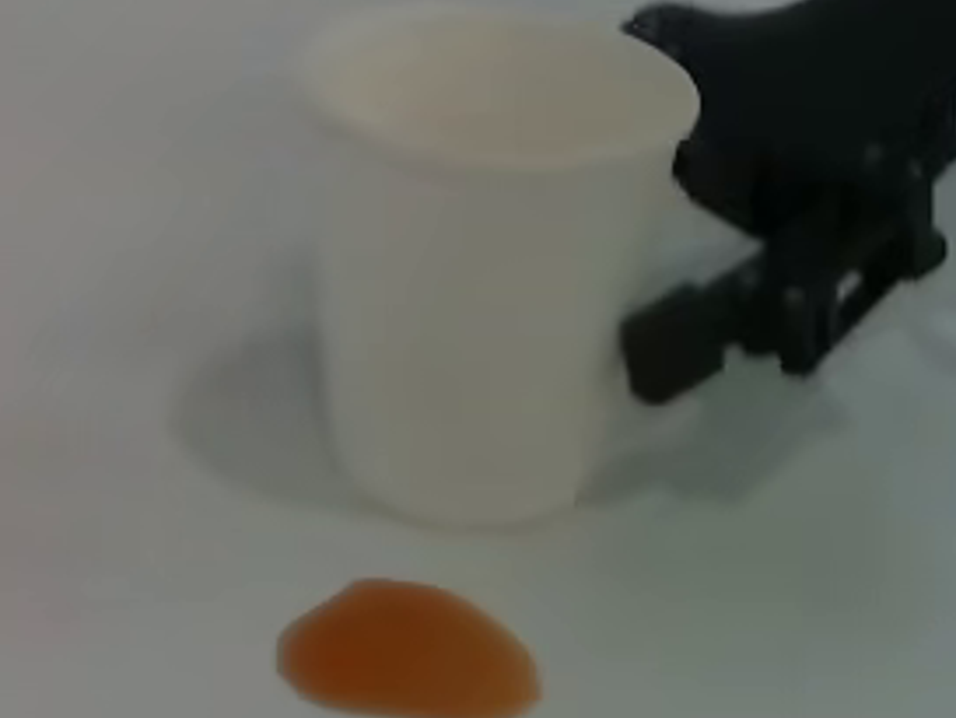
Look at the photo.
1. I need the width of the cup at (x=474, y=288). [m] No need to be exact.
0.06 m
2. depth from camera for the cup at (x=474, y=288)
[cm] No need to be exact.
38 cm
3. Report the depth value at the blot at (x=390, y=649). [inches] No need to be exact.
15 in
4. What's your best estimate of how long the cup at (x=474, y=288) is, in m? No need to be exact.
0.10 m
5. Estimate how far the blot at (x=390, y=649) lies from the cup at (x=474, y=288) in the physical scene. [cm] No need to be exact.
7 cm
